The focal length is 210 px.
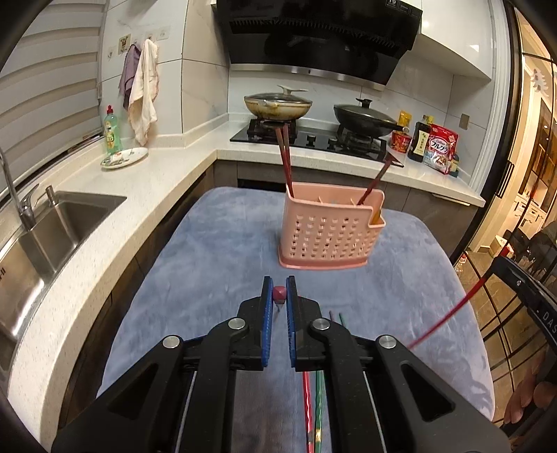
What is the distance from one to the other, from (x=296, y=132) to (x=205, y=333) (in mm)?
974

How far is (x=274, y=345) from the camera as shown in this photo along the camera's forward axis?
27.4cm

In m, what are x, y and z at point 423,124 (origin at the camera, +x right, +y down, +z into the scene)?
(0.759, -0.534, 0.851)

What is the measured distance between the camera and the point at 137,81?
526mm

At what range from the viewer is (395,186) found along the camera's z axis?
2.548 ft

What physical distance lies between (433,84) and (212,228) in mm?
1544

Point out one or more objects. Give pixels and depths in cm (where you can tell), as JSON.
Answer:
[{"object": "dark red chopstick", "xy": [279, 294]}, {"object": "pink slotted holder", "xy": [329, 229], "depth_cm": 34.4}, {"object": "snack bag", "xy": [434, 143], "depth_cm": 88.8}, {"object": "blue-grey mat", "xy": [216, 251], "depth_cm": 41.0}, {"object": "steel sink", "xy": [52, 227]}]

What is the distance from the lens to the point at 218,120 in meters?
1.02

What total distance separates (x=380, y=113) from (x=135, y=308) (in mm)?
1121

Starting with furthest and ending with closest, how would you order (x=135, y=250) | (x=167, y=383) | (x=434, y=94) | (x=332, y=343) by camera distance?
(x=434, y=94) → (x=135, y=250) → (x=332, y=343) → (x=167, y=383)

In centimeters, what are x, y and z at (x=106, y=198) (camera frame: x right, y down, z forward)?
(-45.5, -7.2, 42.4)

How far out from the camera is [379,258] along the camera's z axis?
1.447ft

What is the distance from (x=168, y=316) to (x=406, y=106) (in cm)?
152.8

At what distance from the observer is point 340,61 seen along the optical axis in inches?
33.61

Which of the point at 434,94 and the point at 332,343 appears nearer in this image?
the point at 332,343

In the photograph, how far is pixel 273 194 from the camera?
0.61 m

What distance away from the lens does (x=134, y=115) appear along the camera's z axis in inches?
24.01

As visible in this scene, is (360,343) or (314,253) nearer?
(360,343)
